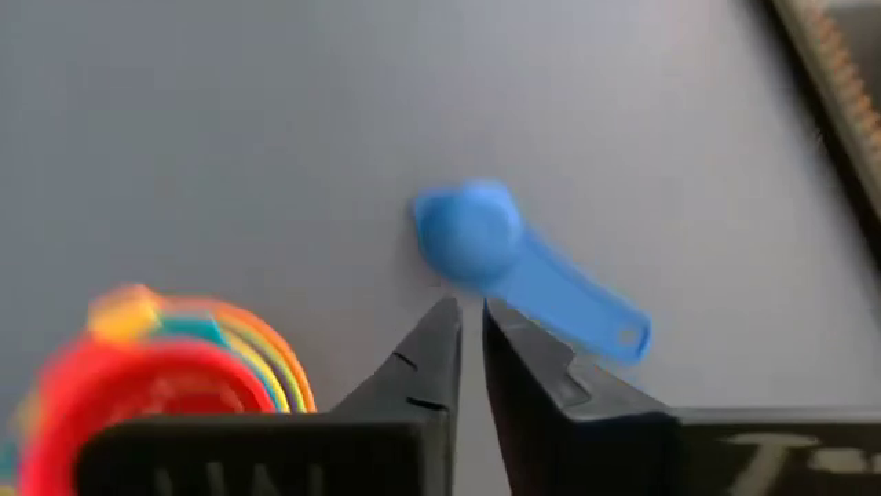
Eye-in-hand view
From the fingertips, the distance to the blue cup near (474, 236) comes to 11.0 cm.
